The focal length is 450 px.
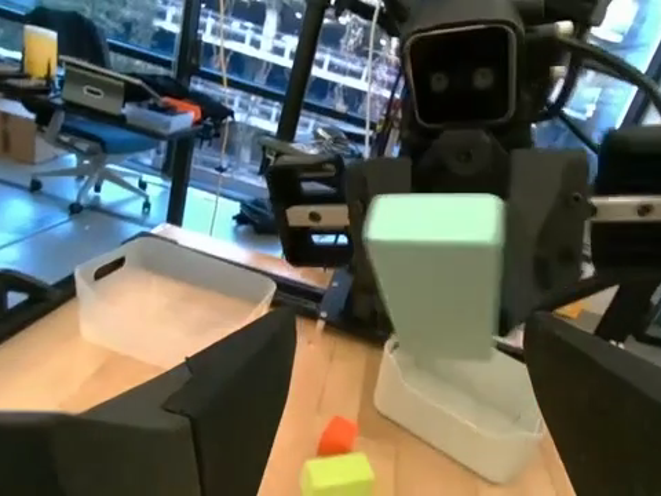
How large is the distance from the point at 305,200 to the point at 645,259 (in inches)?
6.27

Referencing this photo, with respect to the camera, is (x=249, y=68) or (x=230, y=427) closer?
(x=230, y=427)

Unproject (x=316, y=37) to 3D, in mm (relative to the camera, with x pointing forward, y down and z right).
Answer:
(1106, -518, -33)

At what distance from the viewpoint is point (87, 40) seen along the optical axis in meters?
2.925

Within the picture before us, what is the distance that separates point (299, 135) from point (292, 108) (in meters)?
0.088

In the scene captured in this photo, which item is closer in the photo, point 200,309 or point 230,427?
point 230,427

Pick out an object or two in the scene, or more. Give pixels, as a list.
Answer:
- block [435, 277]

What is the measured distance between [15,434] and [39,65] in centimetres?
252.7

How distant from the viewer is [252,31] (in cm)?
324.3

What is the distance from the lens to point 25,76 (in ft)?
6.694

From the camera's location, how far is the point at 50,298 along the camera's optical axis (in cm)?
56.4

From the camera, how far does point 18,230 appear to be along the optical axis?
2.582 metres

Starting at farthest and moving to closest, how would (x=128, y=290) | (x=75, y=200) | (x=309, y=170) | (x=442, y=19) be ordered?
(x=75, y=200)
(x=128, y=290)
(x=309, y=170)
(x=442, y=19)

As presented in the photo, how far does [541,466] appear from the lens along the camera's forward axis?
51.6 cm

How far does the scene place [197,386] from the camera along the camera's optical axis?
0.068 meters

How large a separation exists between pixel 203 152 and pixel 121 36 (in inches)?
39.66

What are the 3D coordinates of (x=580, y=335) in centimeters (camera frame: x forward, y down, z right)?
(8.2, 1.7, 4.9)

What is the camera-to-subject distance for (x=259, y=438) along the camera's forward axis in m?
0.084
